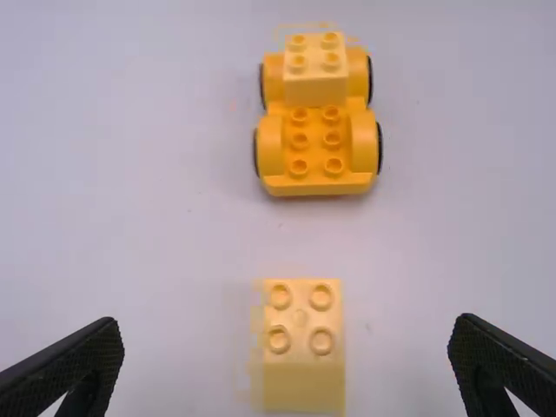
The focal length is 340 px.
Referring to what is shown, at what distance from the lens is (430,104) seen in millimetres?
197

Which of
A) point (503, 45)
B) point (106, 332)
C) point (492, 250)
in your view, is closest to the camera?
point (106, 332)

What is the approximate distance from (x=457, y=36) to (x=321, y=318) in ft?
0.679

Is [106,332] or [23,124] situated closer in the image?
[106,332]

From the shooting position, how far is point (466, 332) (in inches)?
3.39

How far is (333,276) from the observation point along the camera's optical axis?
0.513 ft

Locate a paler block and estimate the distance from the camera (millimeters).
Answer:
(315,82), 163 millimeters

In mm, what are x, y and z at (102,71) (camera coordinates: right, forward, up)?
(-131, 241, 100)

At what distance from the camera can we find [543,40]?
0.696 ft

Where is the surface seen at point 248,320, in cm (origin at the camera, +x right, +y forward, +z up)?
(-1.7, 15.1, -4.8)

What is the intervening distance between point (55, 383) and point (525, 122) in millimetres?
230

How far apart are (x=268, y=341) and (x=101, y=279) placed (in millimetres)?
96

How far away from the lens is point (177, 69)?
0.766ft

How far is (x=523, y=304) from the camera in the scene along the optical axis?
0.468 feet

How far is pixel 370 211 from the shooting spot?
0.170m

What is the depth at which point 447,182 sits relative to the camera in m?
0.173

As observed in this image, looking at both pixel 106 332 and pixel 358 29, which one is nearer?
pixel 106 332

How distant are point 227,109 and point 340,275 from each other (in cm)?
12.5
